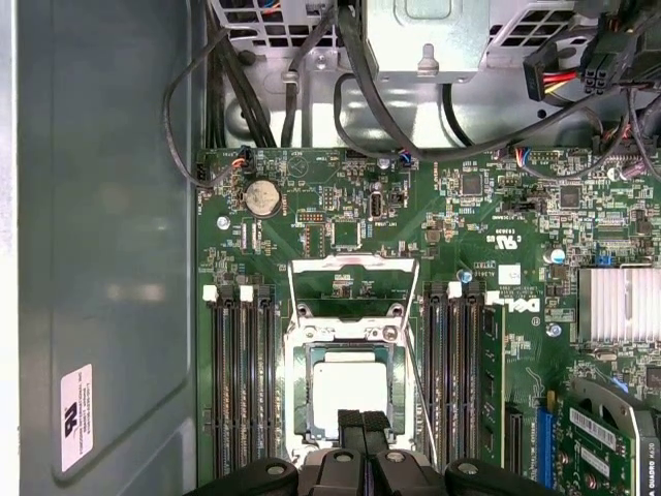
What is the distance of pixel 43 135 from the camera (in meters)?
0.116

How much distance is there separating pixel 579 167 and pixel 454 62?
0.130 m

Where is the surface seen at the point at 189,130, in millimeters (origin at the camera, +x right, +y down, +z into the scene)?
(-81, -71, 233)

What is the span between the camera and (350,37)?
0.551ft

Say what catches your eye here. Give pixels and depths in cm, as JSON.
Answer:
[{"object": "cpu cover", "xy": [380, 264], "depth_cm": 23.8}, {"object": "finned heat sink", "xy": [620, 304], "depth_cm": 22.9}, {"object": "round coin battery", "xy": [263, 197], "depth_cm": 23.6}]

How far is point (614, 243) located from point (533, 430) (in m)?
0.121

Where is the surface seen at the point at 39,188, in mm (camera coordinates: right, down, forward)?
(-82, -18, 114)

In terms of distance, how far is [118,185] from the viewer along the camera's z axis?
0.520ft

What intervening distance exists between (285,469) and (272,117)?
0.705 feet

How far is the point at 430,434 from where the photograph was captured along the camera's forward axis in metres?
0.239

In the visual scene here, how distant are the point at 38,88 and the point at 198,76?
142mm

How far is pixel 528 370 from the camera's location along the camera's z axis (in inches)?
9.47

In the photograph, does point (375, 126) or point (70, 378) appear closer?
point (70, 378)

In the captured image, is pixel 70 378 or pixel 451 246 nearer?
pixel 70 378

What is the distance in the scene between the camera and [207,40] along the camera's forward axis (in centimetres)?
23.9

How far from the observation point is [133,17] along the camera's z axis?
0.559ft

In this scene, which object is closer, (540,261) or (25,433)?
(25,433)

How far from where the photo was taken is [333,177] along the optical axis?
0.241 metres
